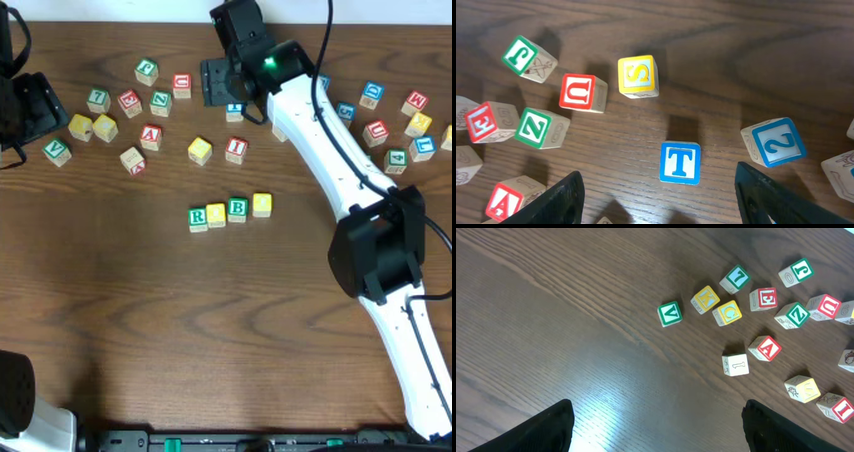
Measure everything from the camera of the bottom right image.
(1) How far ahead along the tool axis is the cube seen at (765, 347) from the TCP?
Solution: 20.0 cm
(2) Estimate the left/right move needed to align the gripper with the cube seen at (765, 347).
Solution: Right 16.7 cm
